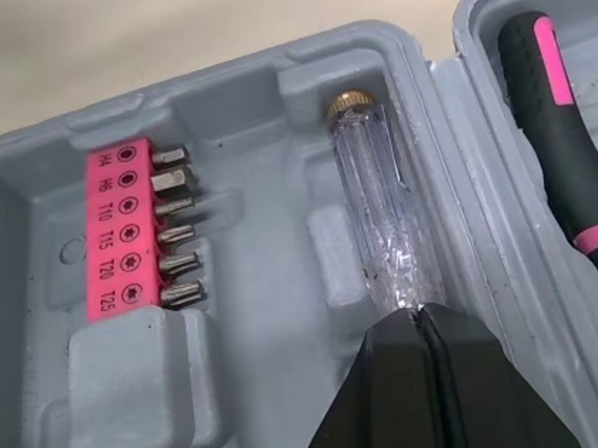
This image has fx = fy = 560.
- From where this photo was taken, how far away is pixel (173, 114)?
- 0.146 meters from the camera.
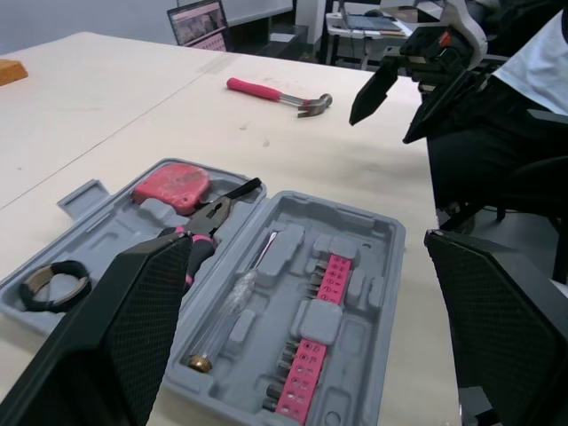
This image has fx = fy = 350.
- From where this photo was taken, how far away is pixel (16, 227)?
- 0.306 meters from the camera.
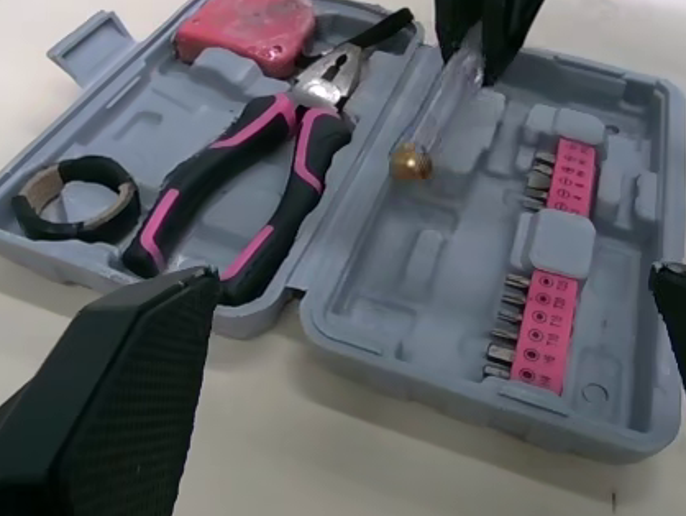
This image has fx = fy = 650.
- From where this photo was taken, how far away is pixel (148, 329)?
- 0.075 meters from the camera.
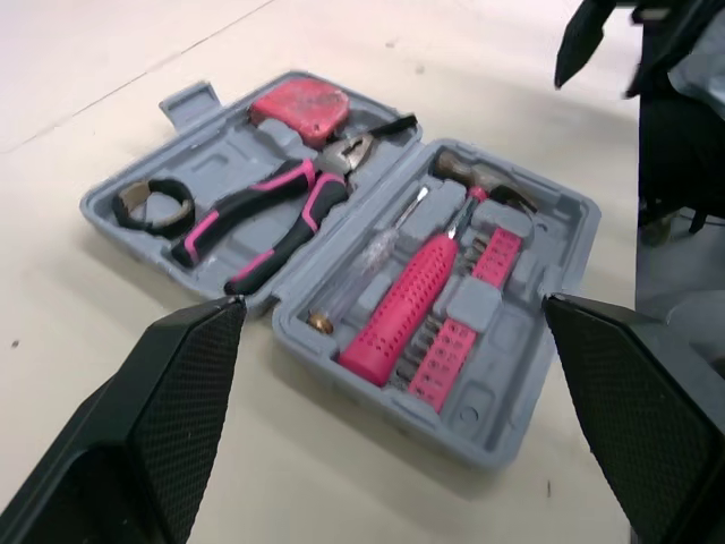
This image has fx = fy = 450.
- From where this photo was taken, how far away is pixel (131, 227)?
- 0.237 meters from the camera.
